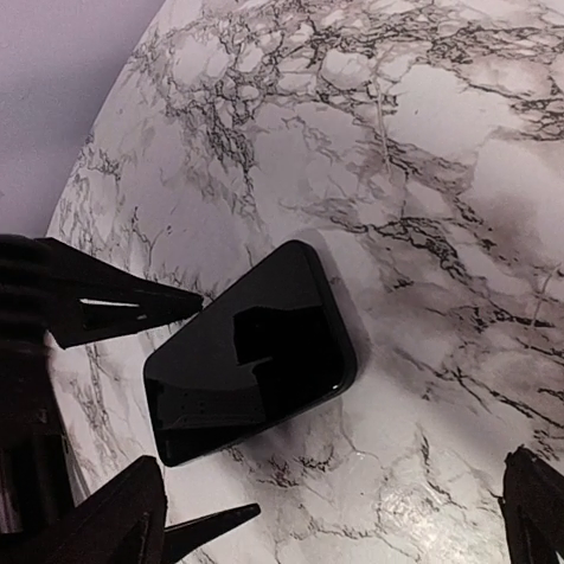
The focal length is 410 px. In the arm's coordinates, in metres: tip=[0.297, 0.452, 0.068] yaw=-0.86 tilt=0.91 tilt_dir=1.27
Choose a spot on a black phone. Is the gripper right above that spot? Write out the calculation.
Black phone: pixel (266, 353)
Spot straight below the gripper: (421, 452)
Error right in the picture ~ -0.068 m
Error up in the picture ~ 0.042 m
Picture right, in the arm's axes = (cos(yaw), sin(yaw)) = (cos(-0.86), sin(-0.86)) = (0.652, -0.758)
Picture up, in the arm's axes = (-sin(yaw), cos(yaw)) = (0.758, 0.652)
Move = error right * picture right + error up * picture up = -0.068 * (0.652, -0.758) + 0.042 * (0.758, 0.652) = (-0.013, 0.079) m
Target = tip + move = (0.297, 0.452) + (-0.013, 0.079) = (0.284, 0.531) m
Length of the move = sqrt((-0.013)**2 + 0.079**2) = 0.080 m
Lined up (within 0.02 m)? 0.080 >= 0.02, so no
